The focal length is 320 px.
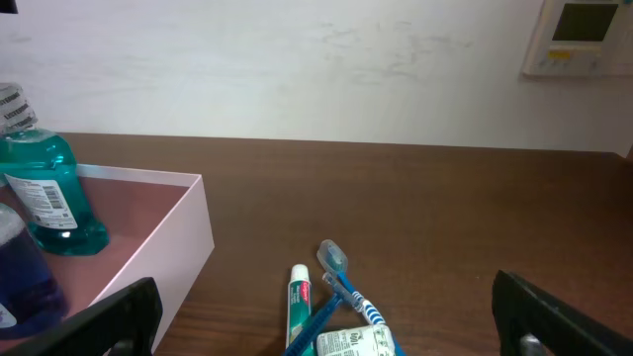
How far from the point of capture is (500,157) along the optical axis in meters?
0.587

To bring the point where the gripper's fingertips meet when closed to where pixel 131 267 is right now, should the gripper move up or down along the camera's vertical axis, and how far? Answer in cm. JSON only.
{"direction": "down", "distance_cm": 2.4}

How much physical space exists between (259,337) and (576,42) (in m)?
0.645

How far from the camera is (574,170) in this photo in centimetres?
55.0

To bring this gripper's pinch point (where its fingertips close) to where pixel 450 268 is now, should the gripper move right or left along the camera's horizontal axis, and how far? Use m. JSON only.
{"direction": "right", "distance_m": 0.144}

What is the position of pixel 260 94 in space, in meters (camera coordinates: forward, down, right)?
(0.591, -0.152, -0.098)

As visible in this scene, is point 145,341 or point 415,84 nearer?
point 145,341

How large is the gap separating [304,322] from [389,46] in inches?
18.19

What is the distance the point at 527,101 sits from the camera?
580 millimetres

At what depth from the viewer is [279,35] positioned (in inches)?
21.18

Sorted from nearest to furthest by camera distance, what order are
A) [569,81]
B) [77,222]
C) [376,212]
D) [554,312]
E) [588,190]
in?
[554,312]
[77,222]
[376,212]
[588,190]
[569,81]

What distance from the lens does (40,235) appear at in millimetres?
323

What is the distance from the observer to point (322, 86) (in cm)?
58.0

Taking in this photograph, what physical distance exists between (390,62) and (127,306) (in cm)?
55.9

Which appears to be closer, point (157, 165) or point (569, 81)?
point (157, 165)

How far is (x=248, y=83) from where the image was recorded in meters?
0.581

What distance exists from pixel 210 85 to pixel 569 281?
589 millimetres

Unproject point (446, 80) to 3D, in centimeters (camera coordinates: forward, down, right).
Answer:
(56.6, -17.1, 23.5)

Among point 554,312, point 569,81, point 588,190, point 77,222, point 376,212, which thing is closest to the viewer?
point 554,312

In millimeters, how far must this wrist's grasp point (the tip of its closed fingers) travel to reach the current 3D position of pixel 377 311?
196

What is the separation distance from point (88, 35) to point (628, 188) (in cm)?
92.1

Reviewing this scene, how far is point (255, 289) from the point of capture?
0.307 m

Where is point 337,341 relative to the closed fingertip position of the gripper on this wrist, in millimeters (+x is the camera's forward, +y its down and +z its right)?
(132, 82, 17)

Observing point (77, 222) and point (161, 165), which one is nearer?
point (77, 222)

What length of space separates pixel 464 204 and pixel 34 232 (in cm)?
51.4

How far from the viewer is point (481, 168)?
547 mm

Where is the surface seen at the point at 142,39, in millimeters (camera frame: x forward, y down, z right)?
(547, -237, -294)
